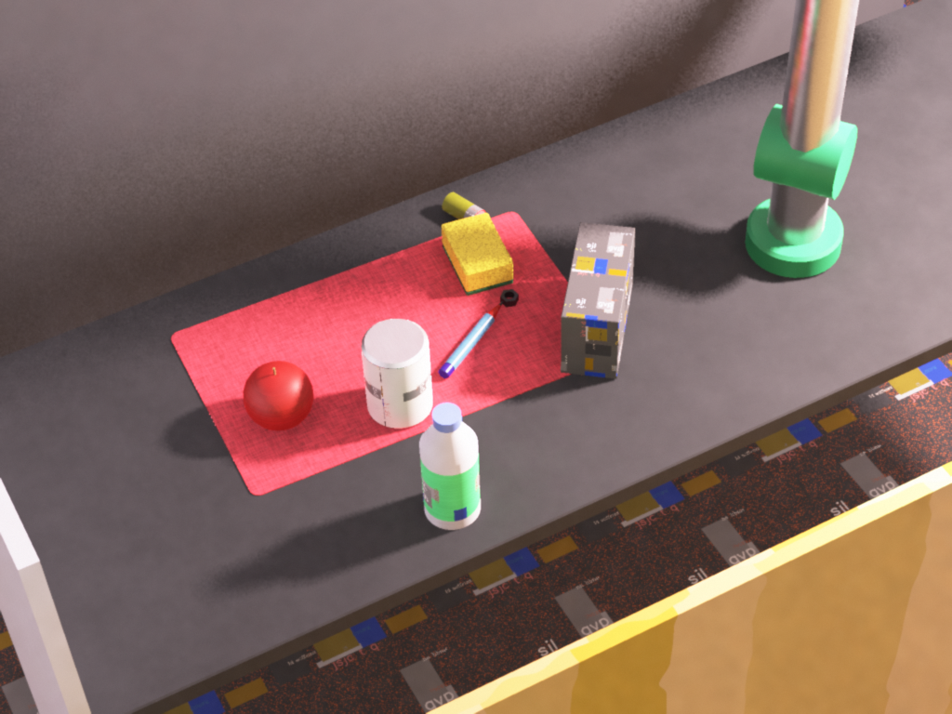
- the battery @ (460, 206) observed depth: 2.35 m.
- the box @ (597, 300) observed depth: 2.14 m.
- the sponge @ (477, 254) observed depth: 2.28 m.
